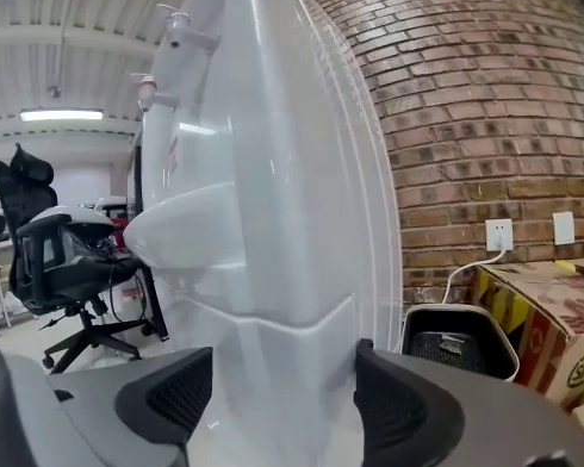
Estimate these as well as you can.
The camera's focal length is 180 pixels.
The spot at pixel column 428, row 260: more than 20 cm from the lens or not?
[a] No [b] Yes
[b]
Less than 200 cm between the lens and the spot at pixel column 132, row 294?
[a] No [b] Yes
[b]
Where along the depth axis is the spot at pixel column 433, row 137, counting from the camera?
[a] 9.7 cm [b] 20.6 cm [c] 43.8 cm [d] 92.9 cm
[c]
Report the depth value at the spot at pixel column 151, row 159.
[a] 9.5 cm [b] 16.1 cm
[b]
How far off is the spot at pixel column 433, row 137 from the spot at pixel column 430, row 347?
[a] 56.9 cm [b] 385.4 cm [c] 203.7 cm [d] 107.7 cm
[a]
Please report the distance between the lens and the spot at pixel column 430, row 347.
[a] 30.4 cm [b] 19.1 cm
[a]
